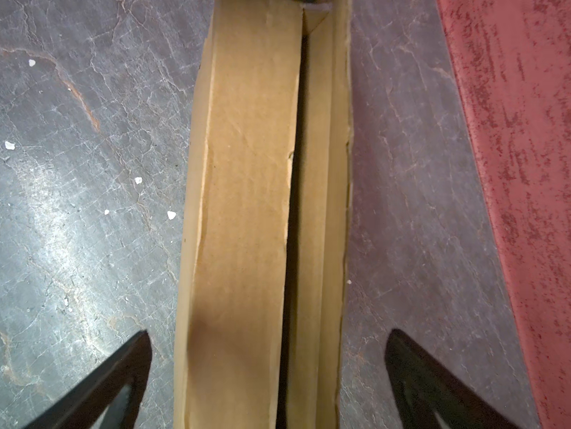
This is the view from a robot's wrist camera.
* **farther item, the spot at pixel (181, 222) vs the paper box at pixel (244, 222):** The spot at pixel (181, 222)
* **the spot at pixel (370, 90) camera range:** 36 centimetres
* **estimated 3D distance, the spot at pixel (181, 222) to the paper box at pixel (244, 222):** 17 centimetres
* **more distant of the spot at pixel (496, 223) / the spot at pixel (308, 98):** The spot at pixel (496, 223)
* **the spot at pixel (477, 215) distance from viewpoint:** 43 centimetres
